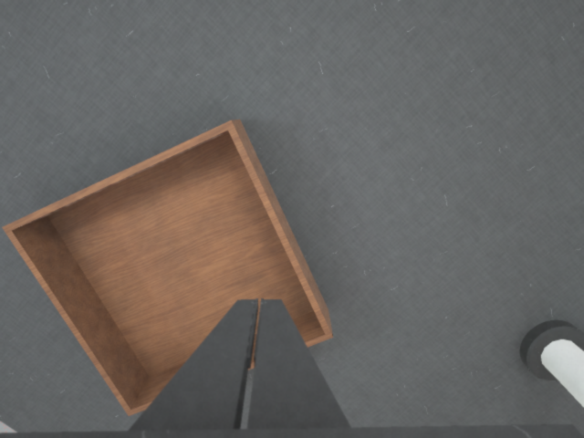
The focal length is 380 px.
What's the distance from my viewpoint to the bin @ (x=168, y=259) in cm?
Approx. 52.3 centimetres
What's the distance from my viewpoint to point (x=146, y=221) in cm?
Approx. 50.8 centimetres
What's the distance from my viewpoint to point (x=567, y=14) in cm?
Approx. 44.4 centimetres
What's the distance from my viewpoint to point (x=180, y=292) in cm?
Approx. 53.6 centimetres
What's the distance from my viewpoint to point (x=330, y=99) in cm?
Approx. 47.0 centimetres
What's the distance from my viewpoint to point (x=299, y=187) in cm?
Approx. 49.9 centimetres
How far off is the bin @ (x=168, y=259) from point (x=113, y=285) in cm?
Approx. 8.8 centimetres
